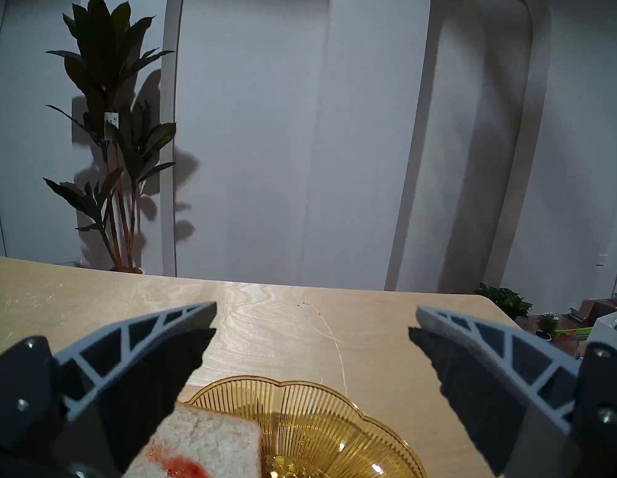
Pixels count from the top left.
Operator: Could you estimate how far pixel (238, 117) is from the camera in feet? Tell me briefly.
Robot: The z-distance from the camera to pixel (238, 117) is 5.3ft.
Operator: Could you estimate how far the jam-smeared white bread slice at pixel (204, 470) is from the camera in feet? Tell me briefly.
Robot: The z-distance from the camera to the jam-smeared white bread slice at pixel (204, 470) is 0.6ft.
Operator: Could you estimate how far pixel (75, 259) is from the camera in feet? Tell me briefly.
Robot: The z-distance from the camera to pixel (75, 259) is 5.9ft.
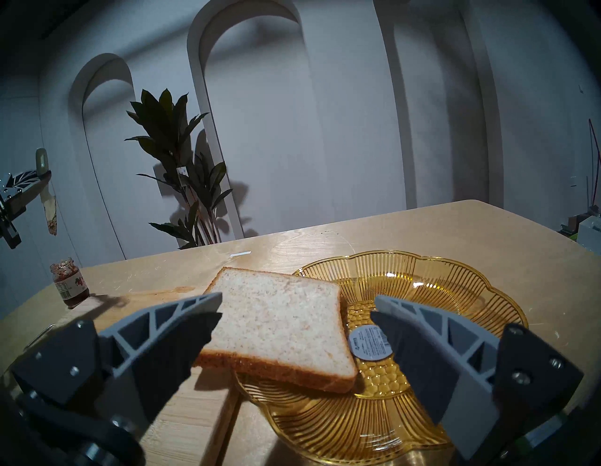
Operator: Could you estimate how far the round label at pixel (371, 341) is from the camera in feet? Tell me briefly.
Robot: The z-distance from the camera to the round label at pixel (371, 341) is 0.6ft.
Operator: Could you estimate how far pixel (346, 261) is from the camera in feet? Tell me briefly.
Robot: The z-distance from the camera to pixel (346, 261) is 0.9ft.
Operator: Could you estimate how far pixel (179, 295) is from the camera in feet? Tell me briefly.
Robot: The z-distance from the camera to pixel (179, 295) is 1.0ft.
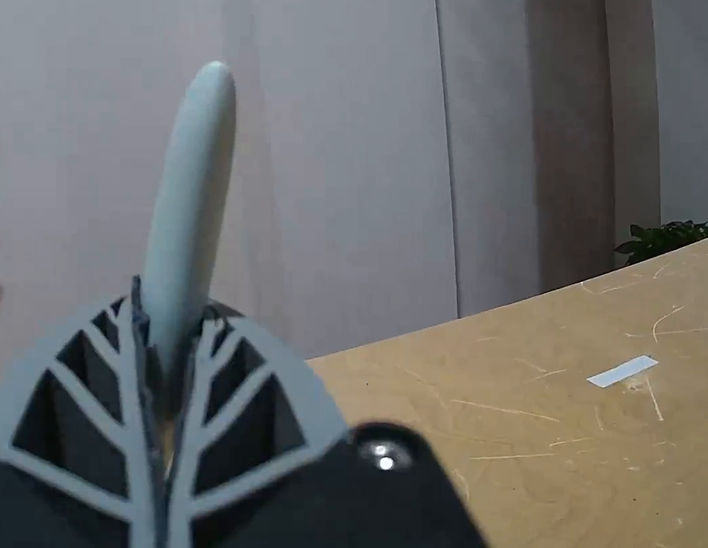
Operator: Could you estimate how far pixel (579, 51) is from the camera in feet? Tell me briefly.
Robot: The z-distance from the camera to pixel (579, 51) is 7.1ft.
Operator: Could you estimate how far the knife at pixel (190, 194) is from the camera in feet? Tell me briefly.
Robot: The z-distance from the camera to the knife at pixel (190, 194) is 0.4ft.
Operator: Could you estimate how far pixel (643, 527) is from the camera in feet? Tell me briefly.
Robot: The z-distance from the camera to pixel (643, 527) is 0.9ft.
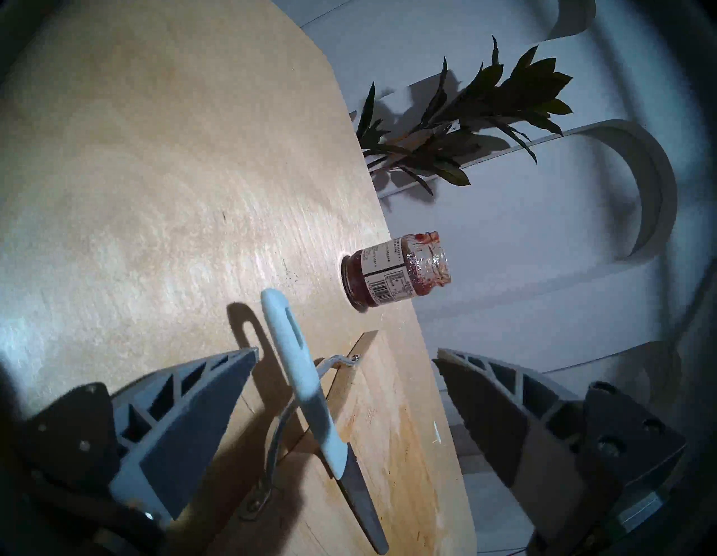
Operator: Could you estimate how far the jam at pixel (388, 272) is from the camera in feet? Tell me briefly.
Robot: The z-distance from the camera to the jam at pixel (388, 272) is 0.8ft.
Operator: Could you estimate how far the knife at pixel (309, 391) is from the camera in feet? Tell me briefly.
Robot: The z-distance from the camera to the knife at pixel (309, 391) is 0.4ft.
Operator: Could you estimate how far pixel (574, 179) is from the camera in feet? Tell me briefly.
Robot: The z-distance from the camera to pixel (574, 179) is 4.5ft.
